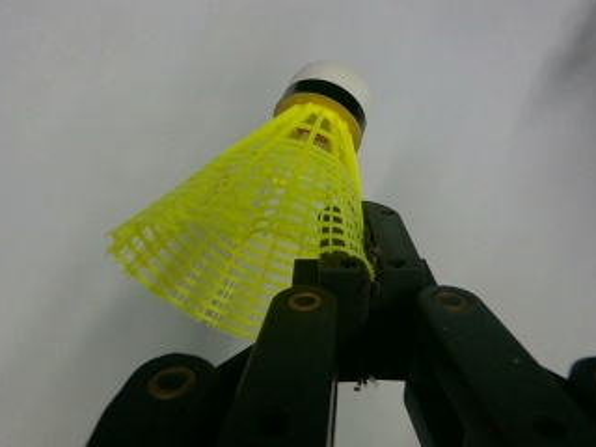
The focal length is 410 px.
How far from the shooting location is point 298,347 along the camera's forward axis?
63 mm

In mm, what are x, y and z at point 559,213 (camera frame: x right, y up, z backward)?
(140, 6, -209)

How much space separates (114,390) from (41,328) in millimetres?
48

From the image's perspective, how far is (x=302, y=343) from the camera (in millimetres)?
64

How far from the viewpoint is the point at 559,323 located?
19.9cm

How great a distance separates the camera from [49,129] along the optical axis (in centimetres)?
22.4

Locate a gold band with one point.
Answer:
(319, 99)

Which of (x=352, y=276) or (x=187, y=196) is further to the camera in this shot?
(x=187, y=196)

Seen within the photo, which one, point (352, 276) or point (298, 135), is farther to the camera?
point (298, 135)

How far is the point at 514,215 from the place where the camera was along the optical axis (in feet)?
0.688

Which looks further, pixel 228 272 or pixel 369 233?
pixel 228 272

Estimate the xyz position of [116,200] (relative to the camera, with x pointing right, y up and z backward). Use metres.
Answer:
(-0.095, 0.012, -0.216)

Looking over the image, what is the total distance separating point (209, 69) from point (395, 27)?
0.109 meters

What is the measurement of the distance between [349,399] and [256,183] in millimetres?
140

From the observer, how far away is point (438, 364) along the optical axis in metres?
0.064

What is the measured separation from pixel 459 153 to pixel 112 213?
0.187m

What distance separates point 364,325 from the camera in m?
0.082

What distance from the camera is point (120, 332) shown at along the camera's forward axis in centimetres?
20.4
